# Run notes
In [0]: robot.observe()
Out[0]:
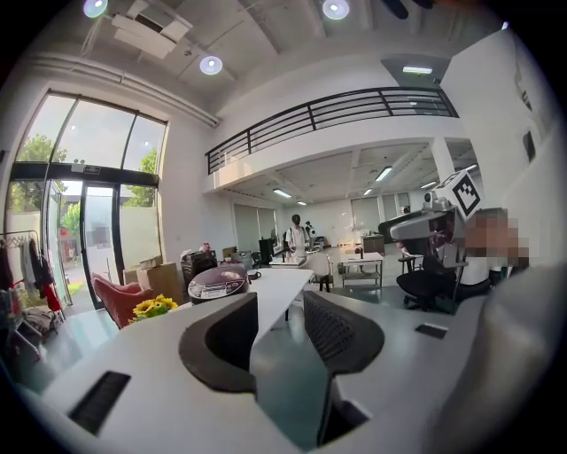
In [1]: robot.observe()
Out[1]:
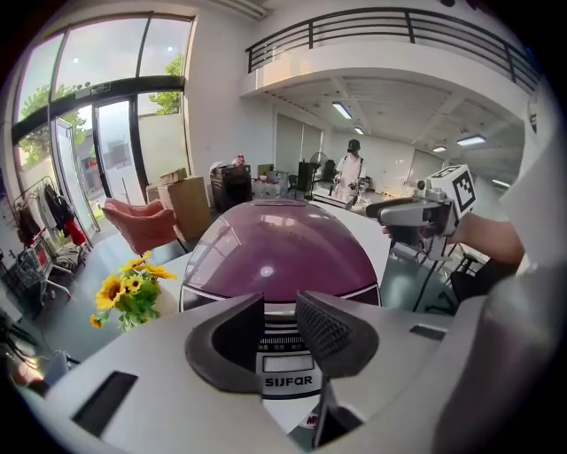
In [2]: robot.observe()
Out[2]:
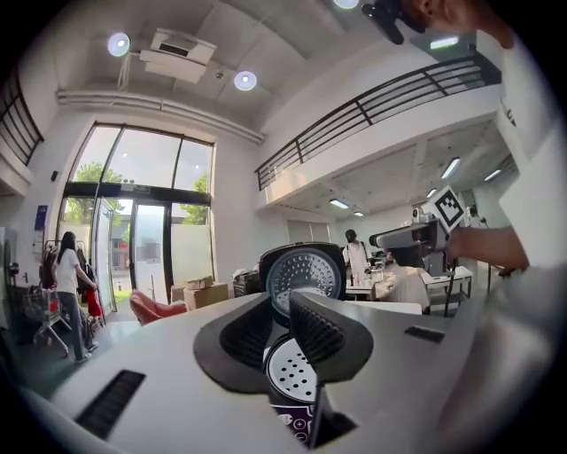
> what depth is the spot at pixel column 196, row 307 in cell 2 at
roughly 4.5 feet
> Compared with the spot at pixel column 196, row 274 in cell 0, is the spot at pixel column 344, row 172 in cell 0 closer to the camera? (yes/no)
no
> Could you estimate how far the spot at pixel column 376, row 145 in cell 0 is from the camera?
roughly 5.9 feet
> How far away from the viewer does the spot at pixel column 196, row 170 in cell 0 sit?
roughly 10.8 feet
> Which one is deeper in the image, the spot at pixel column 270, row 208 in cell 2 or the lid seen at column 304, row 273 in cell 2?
the spot at pixel column 270, row 208 in cell 2
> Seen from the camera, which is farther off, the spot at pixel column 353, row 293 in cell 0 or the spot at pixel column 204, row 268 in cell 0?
the spot at pixel column 204, row 268 in cell 0
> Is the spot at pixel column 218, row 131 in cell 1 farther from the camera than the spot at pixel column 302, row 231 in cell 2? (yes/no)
no
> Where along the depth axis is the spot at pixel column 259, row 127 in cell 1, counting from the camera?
roughly 9.8 feet
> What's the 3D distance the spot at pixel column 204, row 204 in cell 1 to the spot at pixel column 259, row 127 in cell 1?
roughly 8.5 feet
